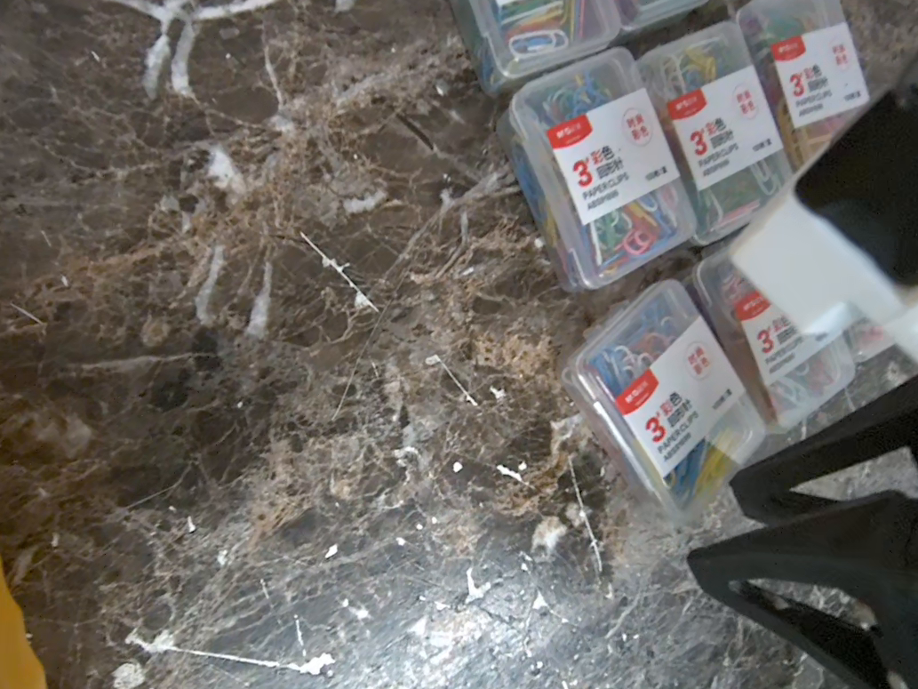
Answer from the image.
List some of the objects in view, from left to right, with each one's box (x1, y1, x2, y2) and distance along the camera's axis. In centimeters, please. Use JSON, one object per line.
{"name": "clear plastic paperclip box", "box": [498, 48, 697, 291], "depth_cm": 20.7}
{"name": "clear plastic paperclip box", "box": [563, 280, 766, 522], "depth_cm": 21.1}
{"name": "clear plastic paperclip box", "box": [637, 21, 793, 244], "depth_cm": 22.4}
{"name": "clear plastic paperclip box", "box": [690, 245, 856, 432], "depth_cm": 23.4}

